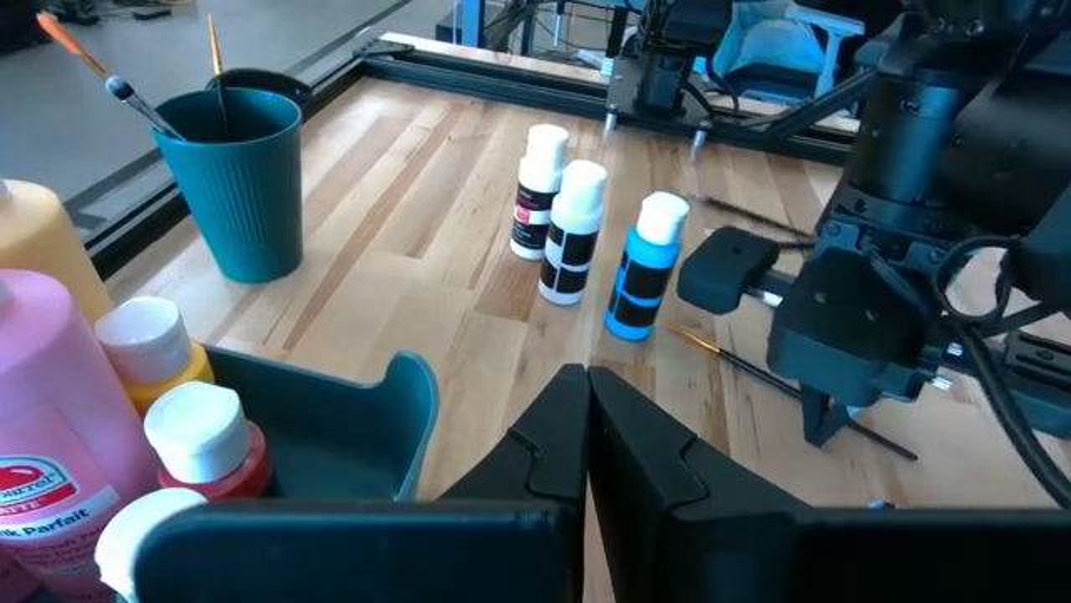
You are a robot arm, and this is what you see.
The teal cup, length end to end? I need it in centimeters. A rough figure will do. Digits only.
12
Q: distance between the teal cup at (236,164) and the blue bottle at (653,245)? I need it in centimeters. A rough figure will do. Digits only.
24
